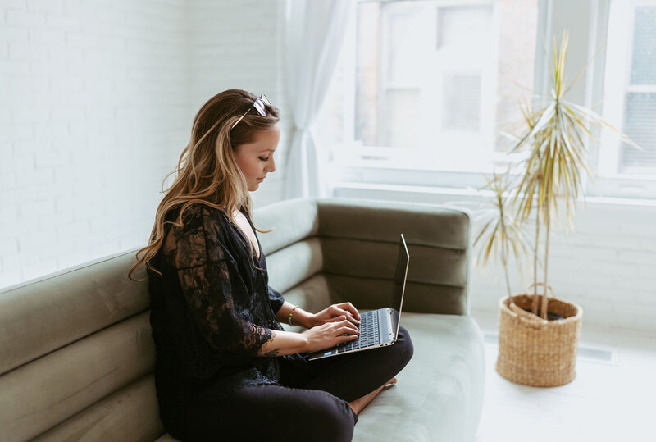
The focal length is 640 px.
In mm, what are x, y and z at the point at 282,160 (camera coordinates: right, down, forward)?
(-271, -362, 3811)

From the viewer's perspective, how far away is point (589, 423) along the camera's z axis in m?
2.42

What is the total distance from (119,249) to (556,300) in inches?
91.1

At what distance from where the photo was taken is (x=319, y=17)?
3.61 metres

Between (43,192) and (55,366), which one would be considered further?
(43,192)

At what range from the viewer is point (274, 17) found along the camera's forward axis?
3.68m

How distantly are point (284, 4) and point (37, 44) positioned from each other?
1.38 m

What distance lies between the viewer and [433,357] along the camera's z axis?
210cm

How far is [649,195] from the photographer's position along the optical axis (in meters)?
3.36

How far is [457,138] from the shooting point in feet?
12.5

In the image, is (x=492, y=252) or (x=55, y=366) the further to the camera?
(x=492, y=252)

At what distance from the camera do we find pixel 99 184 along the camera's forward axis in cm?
340

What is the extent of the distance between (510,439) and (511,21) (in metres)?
2.31

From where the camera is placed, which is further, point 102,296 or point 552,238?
point 552,238

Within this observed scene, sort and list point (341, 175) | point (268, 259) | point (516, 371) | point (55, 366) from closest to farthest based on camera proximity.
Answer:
point (55, 366) → point (268, 259) → point (516, 371) → point (341, 175)

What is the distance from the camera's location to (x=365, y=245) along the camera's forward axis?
2602mm

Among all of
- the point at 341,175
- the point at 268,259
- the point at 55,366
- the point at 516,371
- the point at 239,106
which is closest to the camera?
the point at 55,366

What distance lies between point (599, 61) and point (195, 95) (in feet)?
7.65

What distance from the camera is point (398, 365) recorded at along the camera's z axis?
181 cm

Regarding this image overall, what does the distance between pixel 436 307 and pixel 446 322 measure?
13 centimetres

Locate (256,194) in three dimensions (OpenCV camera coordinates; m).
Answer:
(-0.44, -0.16, 3.90)

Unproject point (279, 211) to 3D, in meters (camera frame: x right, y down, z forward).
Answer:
(-0.18, -0.03, 2.38)

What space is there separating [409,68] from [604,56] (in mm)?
1089
